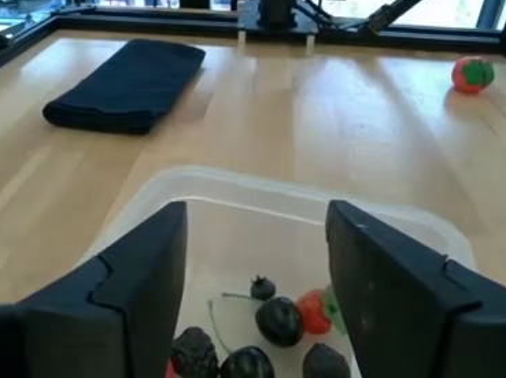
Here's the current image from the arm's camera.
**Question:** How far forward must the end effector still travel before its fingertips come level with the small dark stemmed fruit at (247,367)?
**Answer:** 6.9 cm in the pointing direction.

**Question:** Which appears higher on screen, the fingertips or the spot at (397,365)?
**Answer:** In the picture, the fingertips appear higher than the spot at (397,365).

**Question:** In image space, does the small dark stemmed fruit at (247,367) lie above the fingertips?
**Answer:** No.

